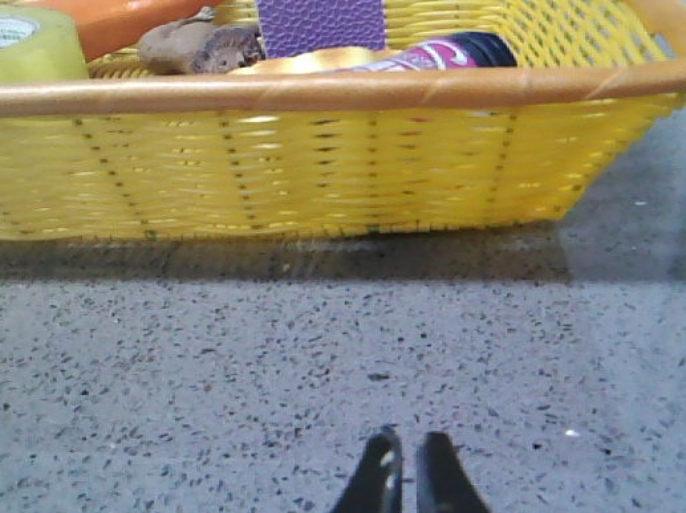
Q: Where do I need to move, side to side and up and down, to be pointing at the yellow basket at x=370, y=158 (cm)?
A: 0.8 to the left, 4.4 up
Q: Could you estimate how far the yellow basket at x=370, y=158 is from the camera (cm)?
A: 19.4
